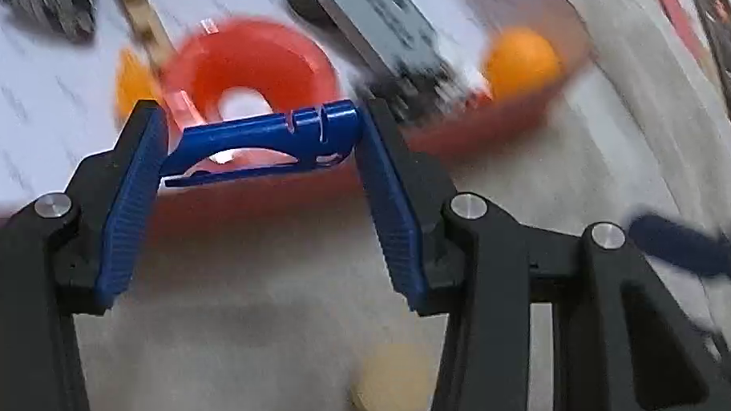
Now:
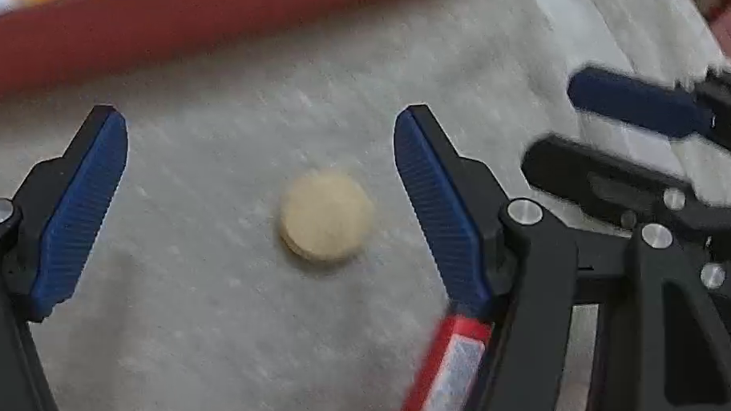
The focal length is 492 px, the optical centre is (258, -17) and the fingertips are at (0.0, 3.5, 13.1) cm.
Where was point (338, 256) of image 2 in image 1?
out of view
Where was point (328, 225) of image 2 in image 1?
[398, 389]
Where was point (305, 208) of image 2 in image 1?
[378, 374]
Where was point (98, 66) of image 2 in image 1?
[177, 230]
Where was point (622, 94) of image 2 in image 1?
[669, 239]
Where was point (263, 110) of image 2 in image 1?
[343, 278]
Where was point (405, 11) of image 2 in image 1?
[482, 170]
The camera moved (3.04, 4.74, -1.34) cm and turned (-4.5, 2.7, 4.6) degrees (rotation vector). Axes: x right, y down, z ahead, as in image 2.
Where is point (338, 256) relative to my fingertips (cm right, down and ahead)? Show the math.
Match in image 1: out of view, so can't triangulate
Depth by eye ≈ 13.8 cm
Right of the camera ≈ 2.6 cm
Down from the camera ≈ 8.7 cm
Offset = (right, down, depth) - fingertips = (2.6, 8.7, 13.8) - (0.0, 3.5, 13.1) = (2.6, 5.2, 0.7) cm
Between the fingers? no
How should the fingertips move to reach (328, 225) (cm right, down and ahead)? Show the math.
Match in image 1: (398, 389)
Lens distortion: too large to triangulate
Depth by eye ≈ 14.4 cm
Right of the camera ≈ 2.3 cm
Down from the camera ≈ 7.8 cm
Offset = (right, down, depth) - fingertips = (2.3, 7.8, 14.4) - (0.0, 3.5, 13.1) = (2.3, 4.3, 1.3) cm
Between the fingers? no
